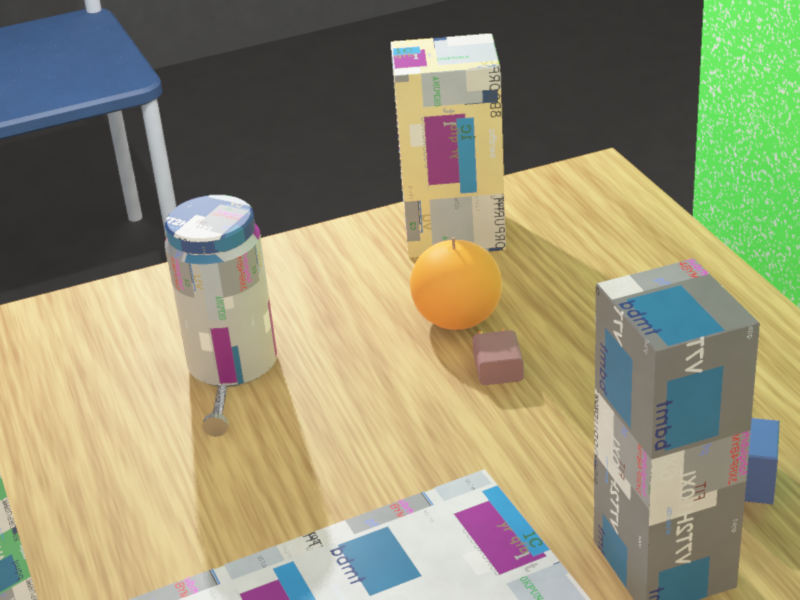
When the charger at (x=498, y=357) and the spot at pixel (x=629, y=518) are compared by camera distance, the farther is the charger at (x=498, y=357).
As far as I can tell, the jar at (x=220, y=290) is 107.7 centimeters from the camera.
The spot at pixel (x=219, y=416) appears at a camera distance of 107.5 centimeters.
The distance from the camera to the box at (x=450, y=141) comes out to 121.1 centimeters.
